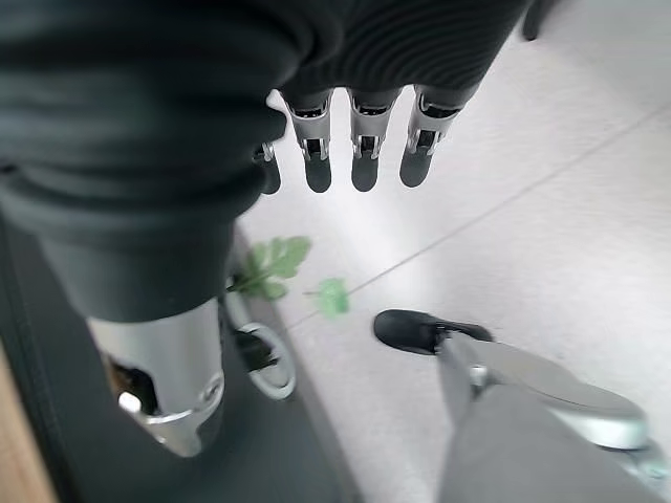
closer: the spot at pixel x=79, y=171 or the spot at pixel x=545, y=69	the spot at pixel x=79, y=171
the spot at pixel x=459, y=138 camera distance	581 mm
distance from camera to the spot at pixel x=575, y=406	236 mm
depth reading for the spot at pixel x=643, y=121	499 mm
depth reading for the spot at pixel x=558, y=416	216 mm
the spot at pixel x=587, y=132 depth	521 mm
